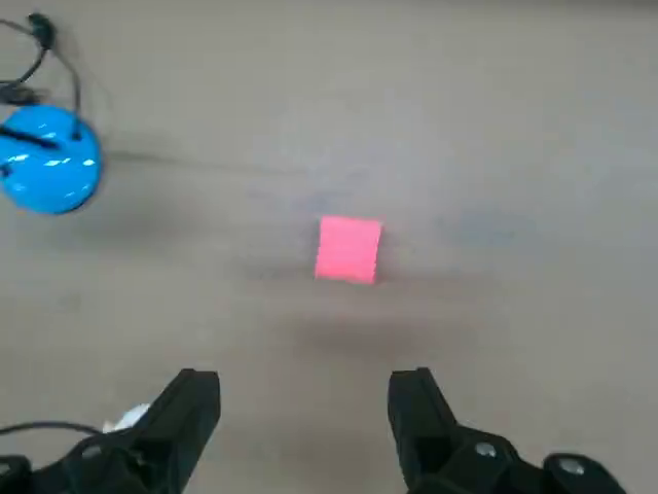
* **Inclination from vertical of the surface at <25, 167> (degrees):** 82 degrees
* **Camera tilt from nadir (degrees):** 4 degrees
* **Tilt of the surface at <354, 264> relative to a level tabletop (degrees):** 4 degrees
